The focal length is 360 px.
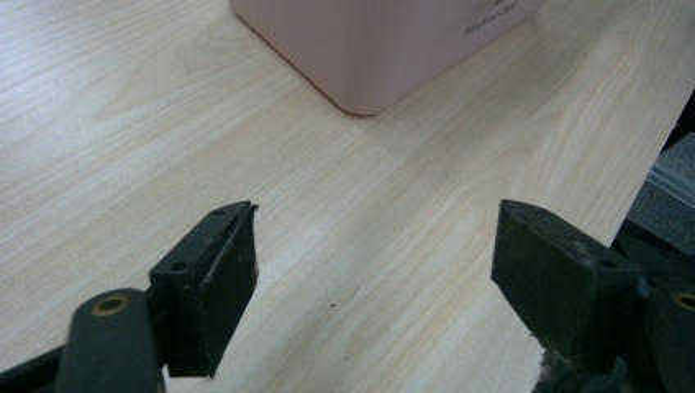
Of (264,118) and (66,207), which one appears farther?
(264,118)

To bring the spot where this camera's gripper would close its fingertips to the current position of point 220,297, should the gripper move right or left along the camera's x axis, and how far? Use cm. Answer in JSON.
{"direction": "left", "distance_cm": 3.7}

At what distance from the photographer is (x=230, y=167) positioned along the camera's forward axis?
0.603 feet

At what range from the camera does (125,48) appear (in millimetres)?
218

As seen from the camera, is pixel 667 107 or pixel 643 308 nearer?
pixel 643 308

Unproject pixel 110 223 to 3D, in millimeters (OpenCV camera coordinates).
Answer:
(-108, 12, 162)

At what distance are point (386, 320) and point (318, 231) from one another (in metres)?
0.051

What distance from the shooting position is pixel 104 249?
0.510ft

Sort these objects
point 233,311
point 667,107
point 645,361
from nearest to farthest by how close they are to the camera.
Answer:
point 645,361
point 233,311
point 667,107

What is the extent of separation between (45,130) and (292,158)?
12.8 cm

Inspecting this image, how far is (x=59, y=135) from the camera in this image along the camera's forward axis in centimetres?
18.2

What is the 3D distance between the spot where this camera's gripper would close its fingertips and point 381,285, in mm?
58

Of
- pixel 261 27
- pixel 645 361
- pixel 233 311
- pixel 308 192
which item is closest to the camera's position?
pixel 645 361

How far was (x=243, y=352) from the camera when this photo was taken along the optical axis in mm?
141

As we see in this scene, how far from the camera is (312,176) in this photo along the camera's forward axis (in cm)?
18.7

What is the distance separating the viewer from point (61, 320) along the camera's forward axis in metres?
0.140

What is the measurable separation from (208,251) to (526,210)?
7.8 cm

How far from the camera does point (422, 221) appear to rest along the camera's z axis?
0.181 meters

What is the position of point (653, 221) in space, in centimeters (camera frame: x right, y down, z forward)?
(82.7, 6.7, 95.4)

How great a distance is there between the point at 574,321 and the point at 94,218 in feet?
0.611

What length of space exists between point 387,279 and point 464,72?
0.518ft

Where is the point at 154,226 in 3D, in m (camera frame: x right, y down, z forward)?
(-0.089, 0.014, 0.163)

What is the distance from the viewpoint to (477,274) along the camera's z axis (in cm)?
16.9

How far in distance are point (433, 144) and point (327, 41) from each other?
8.2cm

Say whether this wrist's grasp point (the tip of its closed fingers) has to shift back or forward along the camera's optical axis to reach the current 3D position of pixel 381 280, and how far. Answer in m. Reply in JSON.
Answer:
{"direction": "forward", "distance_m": 0.049}

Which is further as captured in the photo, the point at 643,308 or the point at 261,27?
the point at 261,27

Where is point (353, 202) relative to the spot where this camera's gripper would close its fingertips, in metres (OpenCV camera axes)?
(-0.007, -0.005, 0.068)
